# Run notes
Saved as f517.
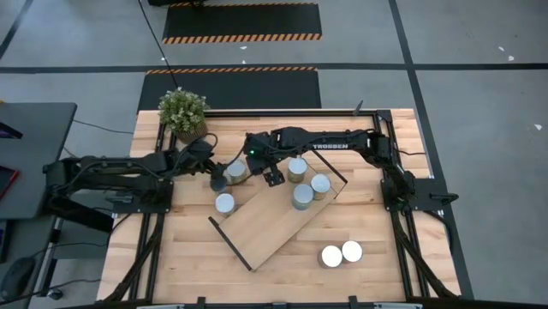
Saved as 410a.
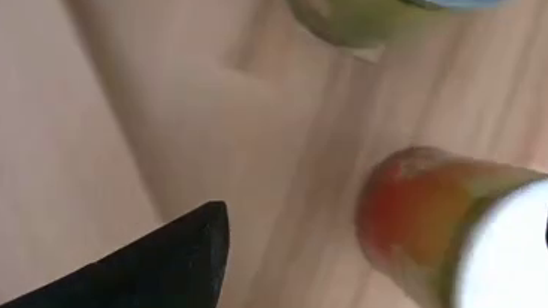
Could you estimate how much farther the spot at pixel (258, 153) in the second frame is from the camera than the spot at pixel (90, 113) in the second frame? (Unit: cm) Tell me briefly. That's about 5.5 cm.
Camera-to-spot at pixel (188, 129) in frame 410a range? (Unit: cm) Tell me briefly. Maybe 21.8 cm.
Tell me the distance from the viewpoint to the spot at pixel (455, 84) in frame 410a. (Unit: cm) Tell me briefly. Looks like 23.2 cm.
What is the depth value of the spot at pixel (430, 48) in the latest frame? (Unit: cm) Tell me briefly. I'd say 22.9 cm.
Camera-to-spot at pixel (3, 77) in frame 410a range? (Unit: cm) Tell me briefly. I'd estimate 16.3 cm.
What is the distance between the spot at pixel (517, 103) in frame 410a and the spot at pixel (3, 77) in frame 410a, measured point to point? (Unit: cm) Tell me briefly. Straight line: 22.3 cm.
